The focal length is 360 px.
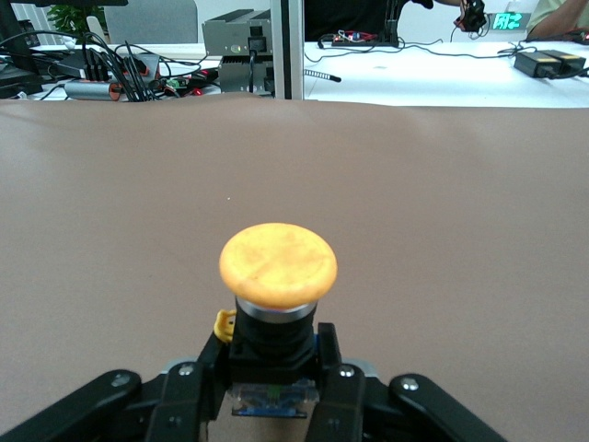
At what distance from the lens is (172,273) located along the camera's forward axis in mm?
248

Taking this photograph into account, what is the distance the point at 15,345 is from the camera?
20.1 centimetres

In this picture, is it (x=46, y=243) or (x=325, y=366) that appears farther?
(x=46, y=243)

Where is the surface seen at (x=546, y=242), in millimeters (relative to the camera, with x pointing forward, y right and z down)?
(265, 186, 13)

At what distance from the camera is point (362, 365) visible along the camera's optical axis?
176 millimetres

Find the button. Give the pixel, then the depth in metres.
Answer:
[278, 263], 0.106 metres

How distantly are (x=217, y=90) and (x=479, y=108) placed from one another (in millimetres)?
437

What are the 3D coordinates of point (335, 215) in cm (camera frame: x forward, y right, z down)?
(30.3, 3.2, -0.8)

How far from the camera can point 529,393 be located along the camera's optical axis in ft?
0.557

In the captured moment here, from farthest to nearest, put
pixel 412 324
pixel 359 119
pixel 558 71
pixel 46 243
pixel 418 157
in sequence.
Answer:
1. pixel 558 71
2. pixel 359 119
3. pixel 418 157
4. pixel 46 243
5. pixel 412 324

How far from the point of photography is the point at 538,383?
174 millimetres

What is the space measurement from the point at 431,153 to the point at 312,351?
33.3 centimetres

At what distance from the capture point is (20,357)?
7.64 inches

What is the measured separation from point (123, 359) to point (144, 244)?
0.105m

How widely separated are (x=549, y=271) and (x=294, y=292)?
0.222 meters

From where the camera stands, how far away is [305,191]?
0.337 meters

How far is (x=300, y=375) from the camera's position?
0.409 ft

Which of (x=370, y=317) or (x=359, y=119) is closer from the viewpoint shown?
(x=370, y=317)
